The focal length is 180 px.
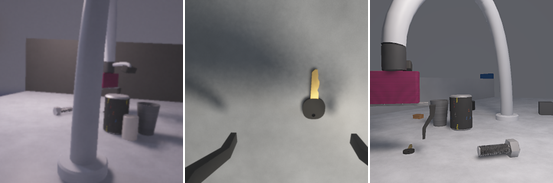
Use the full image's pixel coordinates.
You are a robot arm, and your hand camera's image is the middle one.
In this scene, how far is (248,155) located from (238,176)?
0.037 meters

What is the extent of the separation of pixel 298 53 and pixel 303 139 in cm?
10.0

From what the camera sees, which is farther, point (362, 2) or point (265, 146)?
point (265, 146)

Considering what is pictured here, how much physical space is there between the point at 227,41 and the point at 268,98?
72mm

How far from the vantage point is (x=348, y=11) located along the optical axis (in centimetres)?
16.2

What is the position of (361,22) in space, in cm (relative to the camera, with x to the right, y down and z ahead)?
(8.1, -6.6, 16.4)

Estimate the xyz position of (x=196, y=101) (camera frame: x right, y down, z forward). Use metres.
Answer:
(-0.088, 0.011, 0.201)

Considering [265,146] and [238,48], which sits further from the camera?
[265,146]

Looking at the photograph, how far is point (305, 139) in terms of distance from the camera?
0.208 metres

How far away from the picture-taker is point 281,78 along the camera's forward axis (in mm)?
186

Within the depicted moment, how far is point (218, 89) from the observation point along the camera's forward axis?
0.639 ft

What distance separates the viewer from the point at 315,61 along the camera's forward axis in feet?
0.586

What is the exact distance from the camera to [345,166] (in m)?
0.218

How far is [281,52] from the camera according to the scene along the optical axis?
17.8 centimetres

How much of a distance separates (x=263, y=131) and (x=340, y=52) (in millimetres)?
122

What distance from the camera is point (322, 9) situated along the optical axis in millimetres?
163

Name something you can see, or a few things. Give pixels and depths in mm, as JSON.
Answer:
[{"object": "key", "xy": [314, 100], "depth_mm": 188}]
